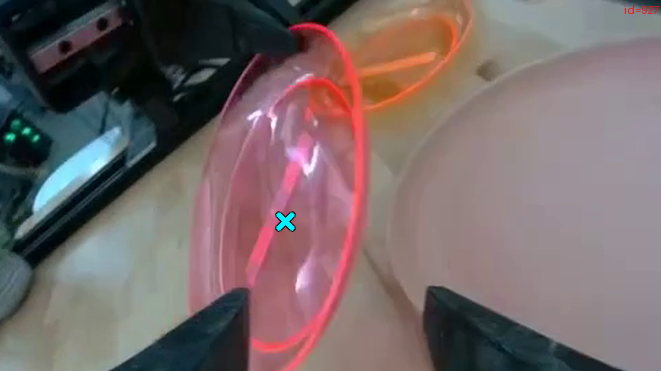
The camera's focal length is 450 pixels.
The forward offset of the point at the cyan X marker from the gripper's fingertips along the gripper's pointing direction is seven centimetres.
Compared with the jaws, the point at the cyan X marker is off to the left.
